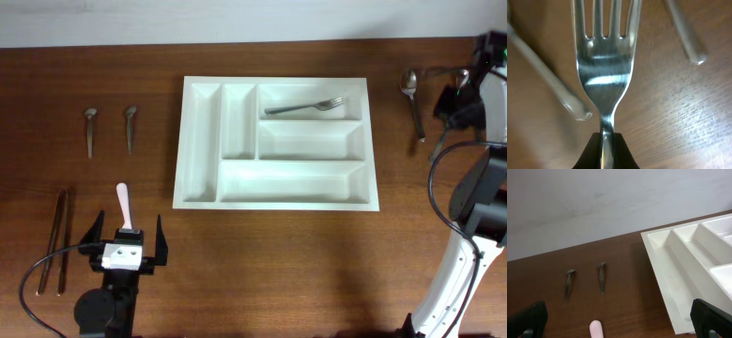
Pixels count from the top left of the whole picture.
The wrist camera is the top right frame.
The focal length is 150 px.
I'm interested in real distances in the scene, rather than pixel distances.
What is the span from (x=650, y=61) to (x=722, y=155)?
0.510 feet

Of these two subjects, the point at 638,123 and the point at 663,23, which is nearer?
the point at 663,23

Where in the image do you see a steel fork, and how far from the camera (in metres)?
[604, 70], 0.076 metres

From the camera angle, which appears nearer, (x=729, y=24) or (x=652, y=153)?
(x=729, y=24)

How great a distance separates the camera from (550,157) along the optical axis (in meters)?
0.177

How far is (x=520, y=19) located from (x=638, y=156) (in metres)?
0.196

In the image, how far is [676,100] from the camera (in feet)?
0.563

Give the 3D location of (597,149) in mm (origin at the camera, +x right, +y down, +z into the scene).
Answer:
(-11, 31, 72)

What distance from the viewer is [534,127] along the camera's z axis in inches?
6.45

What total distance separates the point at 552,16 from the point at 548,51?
0.105 feet

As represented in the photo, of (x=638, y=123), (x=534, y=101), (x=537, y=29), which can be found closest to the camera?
(x=537, y=29)

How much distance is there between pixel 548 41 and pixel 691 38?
138 mm

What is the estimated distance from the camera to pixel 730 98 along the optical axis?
0.178 meters

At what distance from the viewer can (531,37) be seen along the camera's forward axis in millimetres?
136

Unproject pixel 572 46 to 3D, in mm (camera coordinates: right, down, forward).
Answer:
(-45, -36, 143)

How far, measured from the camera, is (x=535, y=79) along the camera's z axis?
0.148 meters

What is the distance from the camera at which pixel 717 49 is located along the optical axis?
160mm

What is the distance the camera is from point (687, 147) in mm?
192
